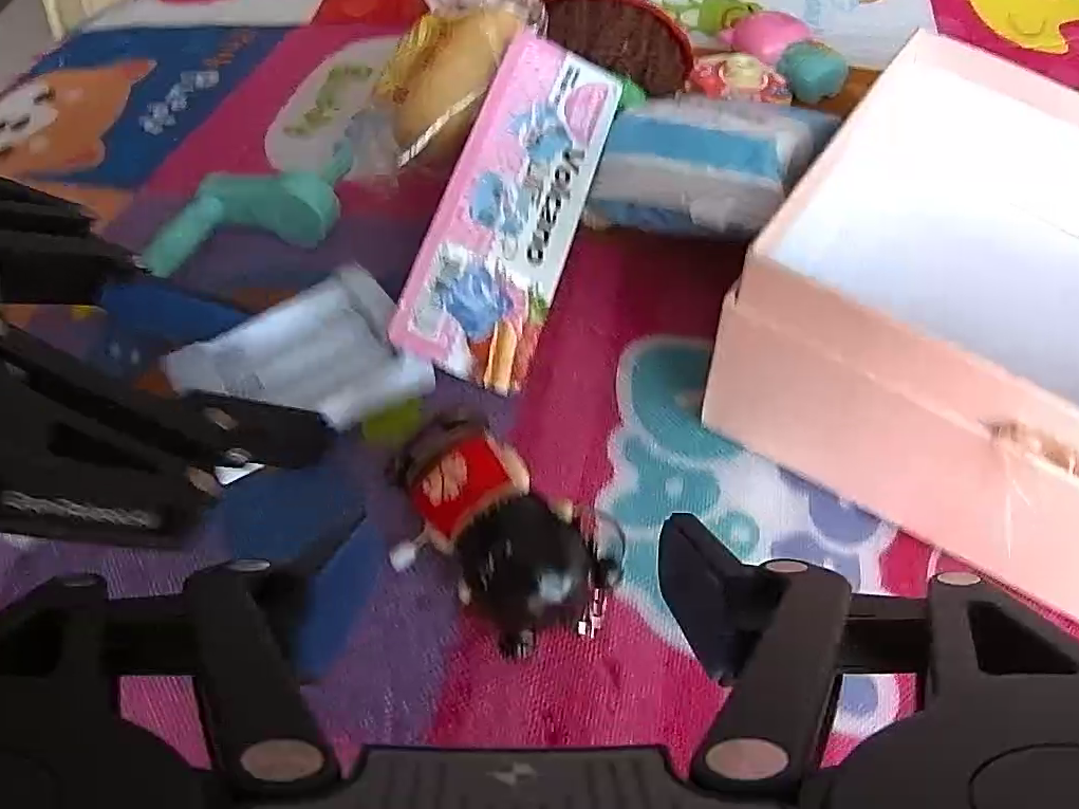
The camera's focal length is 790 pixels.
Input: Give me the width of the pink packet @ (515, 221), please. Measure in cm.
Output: 4.4 cm
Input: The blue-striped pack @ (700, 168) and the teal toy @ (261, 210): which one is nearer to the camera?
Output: the blue-striped pack
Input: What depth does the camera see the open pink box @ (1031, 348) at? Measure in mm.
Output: 250 mm
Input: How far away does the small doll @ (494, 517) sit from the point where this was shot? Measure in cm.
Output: 18.0 cm
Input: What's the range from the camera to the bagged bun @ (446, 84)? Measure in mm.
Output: 262 mm
